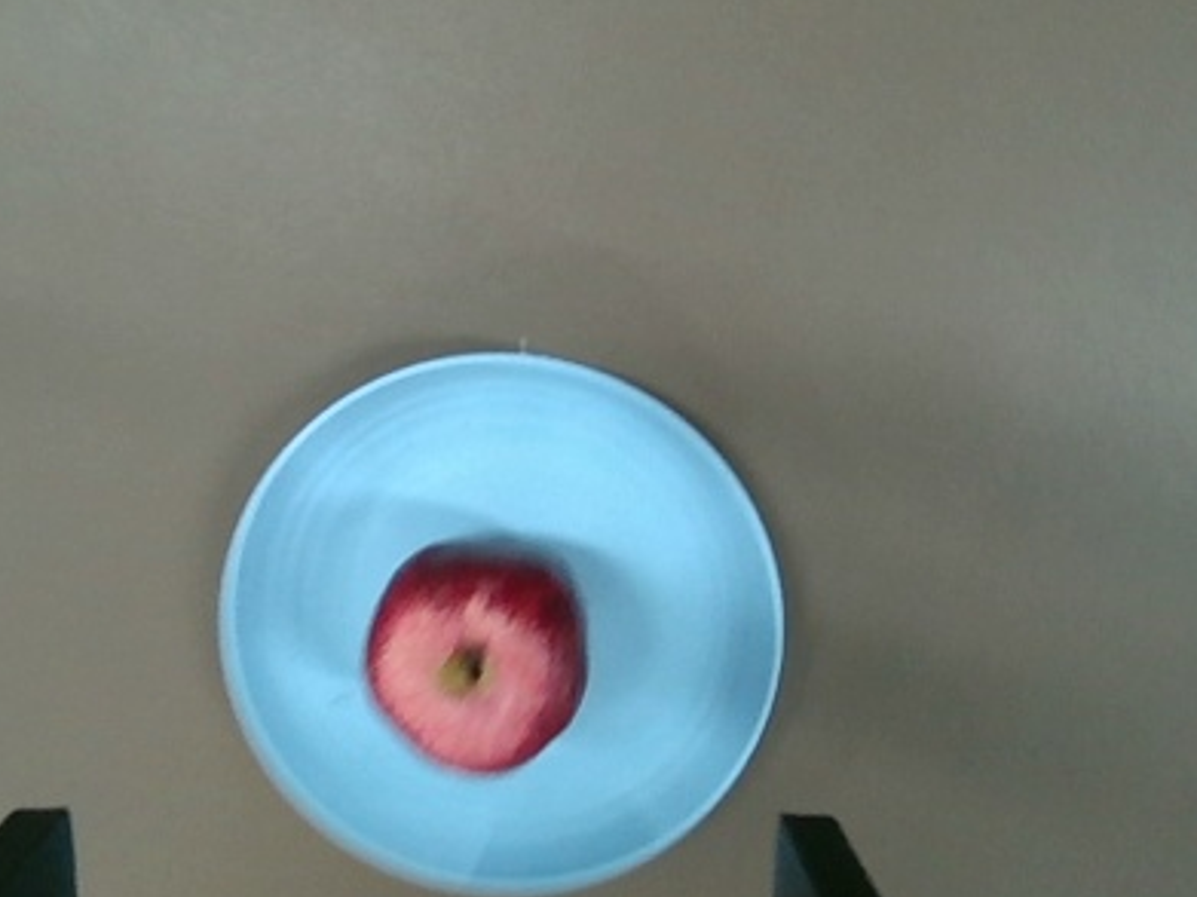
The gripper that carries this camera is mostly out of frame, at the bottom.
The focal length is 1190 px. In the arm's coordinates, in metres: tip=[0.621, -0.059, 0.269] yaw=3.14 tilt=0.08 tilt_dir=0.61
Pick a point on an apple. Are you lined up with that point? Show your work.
Apple: at (479, 623)
Where the gripper would land: (519, 508)
Gap right in the picture: about -0.008 m
Gap up in the picture: about -0.020 m
Picture right, in the arm's axes = (cos(yaw), sin(yaw)) = (cos(3.14), sin(3.14)) = (-1.000, 0.002)
Picture up, in the arm's axes = (-sin(yaw), cos(yaw)) = (-0.002, -1.000)
Move = gap right * picture right + gap up * picture up = -0.008 * (-1.000, 0.002) + (-0.020) * (-0.002, -1.000) = (0.008, 0.020) m
Goal = tip + move = (0.621, -0.059) + (0.008, 0.020) = (0.629, -0.039) m
Length of the move = sqrt(0.008^2 + 0.020^2) = 0.022 m
Lined up (within 0.02 m)? 0.022 >= 0.02, so no
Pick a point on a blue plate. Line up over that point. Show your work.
Blue plate: at (540, 451)
Where the gripper would land: (519, 508)
Gap right in the picture: about 0.008 m
Gap up in the picture: about 0.021 m
Picture right, in the arm's axes = (cos(yaw), sin(yaw)) = (cos(3.14), sin(3.14)) = (-1.000, 0.002)
Picture up, in the arm's axes = (-sin(yaw), cos(yaw)) = (-0.002, -1.000)
Move = gap right * picture right + gap up * picture up = 0.008 * (-1.000, 0.002) + 0.021 * (-0.002, -1.000) = (-0.008, -0.021) m
Goal = tip + move = (0.621, -0.059) + (-0.008, -0.021) = (0.613, -0.080) m
Length of the move = sqrt((-0.008)^2 + (-0.021)^2) = 0.022 m
Already lined up (within 0.02 m)? 0.022 >= 0.02, so no
